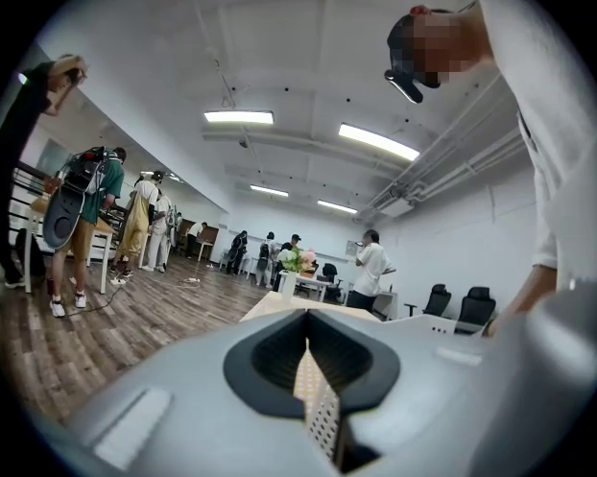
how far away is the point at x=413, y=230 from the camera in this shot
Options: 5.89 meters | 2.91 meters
2.91 meters
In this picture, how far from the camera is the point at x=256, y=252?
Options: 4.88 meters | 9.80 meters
4.88 meters
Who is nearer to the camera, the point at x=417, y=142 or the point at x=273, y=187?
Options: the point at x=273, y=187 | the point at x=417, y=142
the point at x=417, y=142
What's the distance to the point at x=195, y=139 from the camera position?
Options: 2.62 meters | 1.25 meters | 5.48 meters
2.62 meters
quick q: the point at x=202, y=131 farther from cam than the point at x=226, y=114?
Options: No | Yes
Yes
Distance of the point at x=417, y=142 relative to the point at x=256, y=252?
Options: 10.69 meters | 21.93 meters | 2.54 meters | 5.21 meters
5.21 meters
